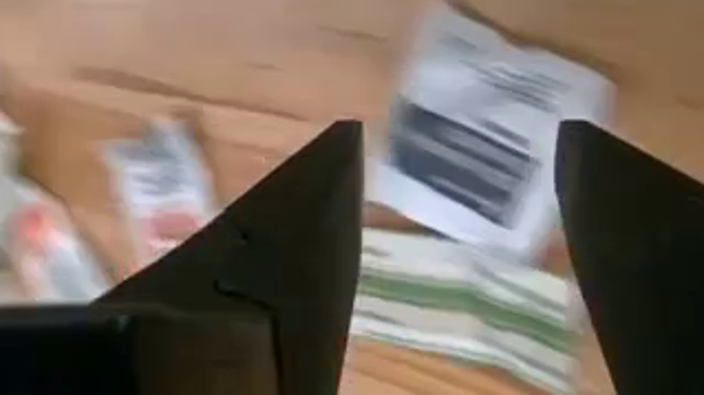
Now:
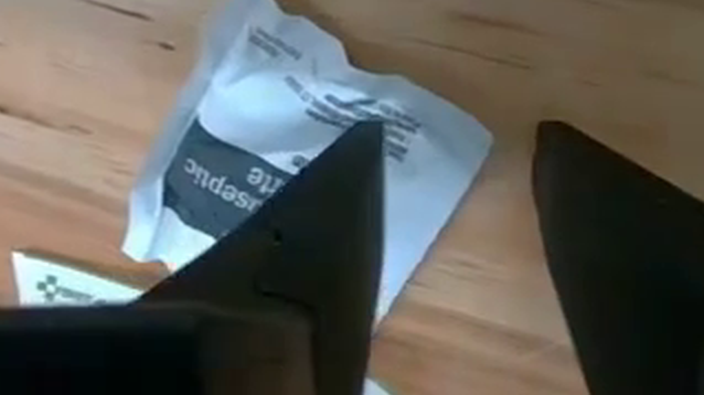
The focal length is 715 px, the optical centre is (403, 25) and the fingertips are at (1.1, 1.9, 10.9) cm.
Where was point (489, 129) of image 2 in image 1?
[612, 80]
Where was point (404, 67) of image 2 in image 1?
[548, 45]
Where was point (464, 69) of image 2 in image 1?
[588, 42]
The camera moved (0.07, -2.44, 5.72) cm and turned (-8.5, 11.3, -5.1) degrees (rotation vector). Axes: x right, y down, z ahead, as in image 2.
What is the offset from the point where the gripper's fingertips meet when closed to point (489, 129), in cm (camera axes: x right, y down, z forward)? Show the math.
In image 1: (612, 80)
Lens distortion: small
Corrected for the turn = (612, 80) rotated by (8.5, -11.3, 5.1) degrees = (464, -15)
Shift in y = -15 - 129 = -144 px
Pixels from centre = -15 - 25 = -40 px
Depth = (focal length * move down - pixels from centre * move ahead) / shift = (715 * (-2.44) - (-40) * 5.72) / (-144) = (-1744.6 - (-228.8)) / (-144) = -1515.8 / (-144) = 10.5 cm
Right of the camera = (x - centre x) * depth / focal length = (489 - 403) * 10.5 / 715 = 1.3 cm
Down from the camera = (y - centre y) * depth / focal length = (129 - 25) * 10.5 / 715 = 1.5 cm
From the fingertips = (right, down, depth) - fingertips = (1.3, 1.5, 10.5) - (1.1, 1.9, 10.9) = (0.2, -0.4, -0.4) cm
Would the fingertips close on that exact spot? yes
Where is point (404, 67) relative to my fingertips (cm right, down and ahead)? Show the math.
In image 1: (548, 45)
Lens distortion: small
Corrected for the turn = (548, 45) rotated by (8.5, -11.3, 5.1) degrees = (408, -55)
Shift in y = -55 - 67 = -122 px
Pixels from centre = -55 - 25 = -80 px
Depth = (focal length * move down - pixels from centre * move ahead) / shift = (715 * (-2.44) - (-80) * 5.72) / (-122) = (-1744.6 - (-457.6)) / (-122) = -1287 / (-122) = 10.5 cm
Right of the camera = (x - centre x) * depth / focal length = (404 - 403) * 10.5 / 715 = 0.0 cm
Down from the camera = (y - centre y) * depth / focal length = (67 - 25) * 10.5 / 715 = 0.6 cm
From the fingertips = (right, down, depth) - fingertips = (0.0, 0.6, 10.5) - (1.1, 1.9, 10.9) = (-1.1, -1.3, -0.4) cm
Would the fingertips close on that exact spot? maybe
